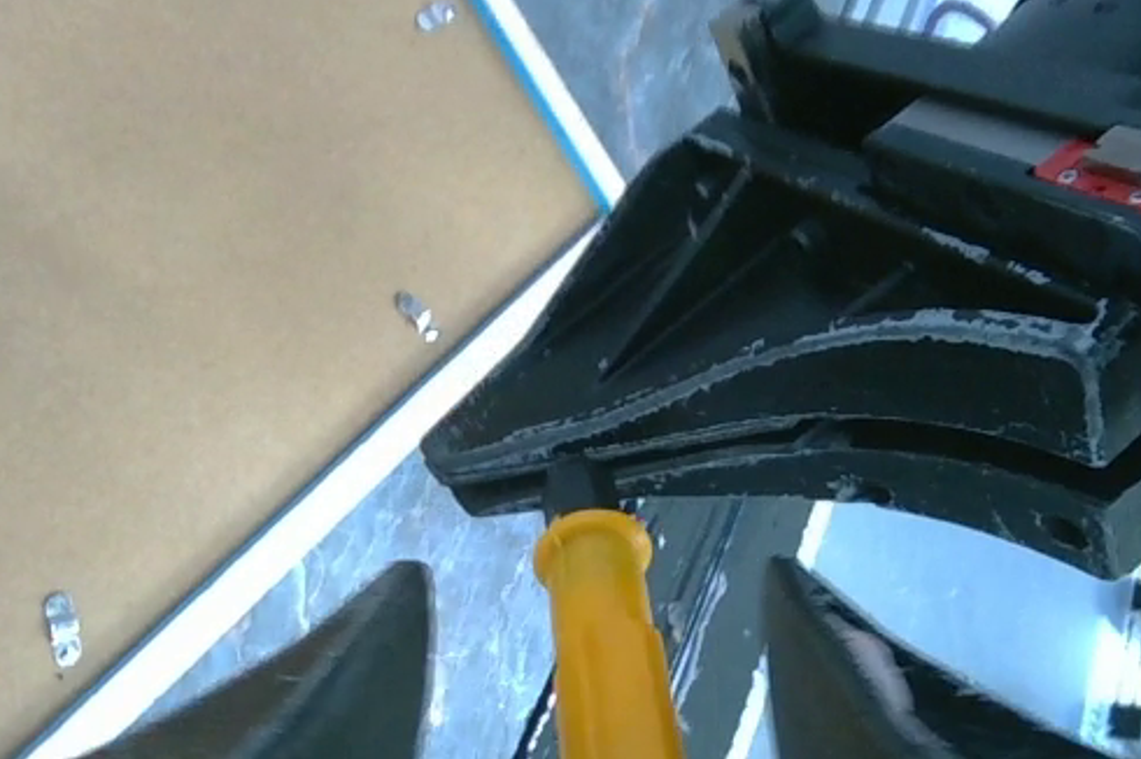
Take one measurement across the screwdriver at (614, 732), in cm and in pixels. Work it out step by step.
Real span ≈ 1.5 cm
Edge pixels: (561, 739), (676, 726)
Span in the image = √((676 - 561)² + (739 - 726)²) = 116 px
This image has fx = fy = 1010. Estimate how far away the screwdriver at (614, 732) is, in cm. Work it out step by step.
Distance = focal length · real span / span in the image = 1010 · 1.5 / 116 = 13.1 cm
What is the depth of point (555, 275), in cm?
45.8
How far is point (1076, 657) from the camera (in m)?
0.78
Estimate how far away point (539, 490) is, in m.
0.19
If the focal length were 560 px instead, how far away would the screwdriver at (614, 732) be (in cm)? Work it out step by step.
Distance = focal length · real span / span in the image = 560 · 1.5 / 116 = 7.2 cm
